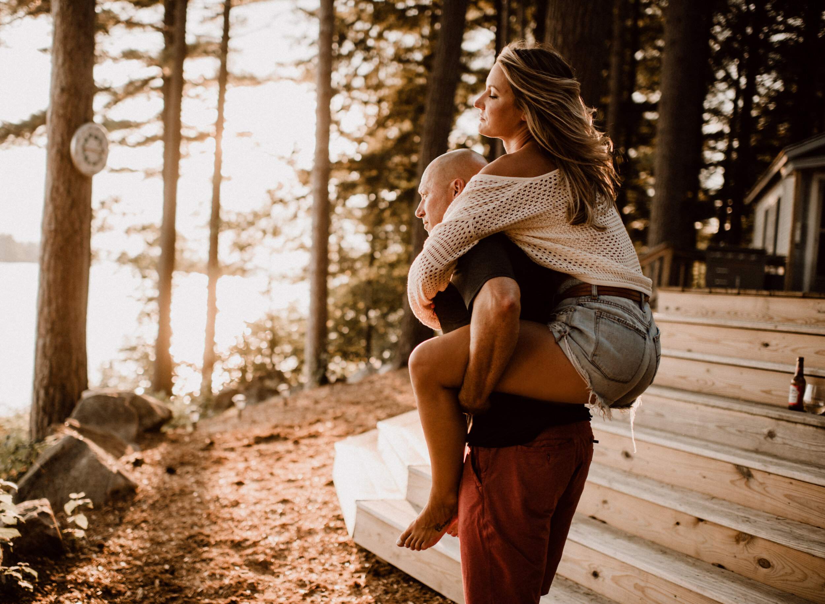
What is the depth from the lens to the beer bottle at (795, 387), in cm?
295.3
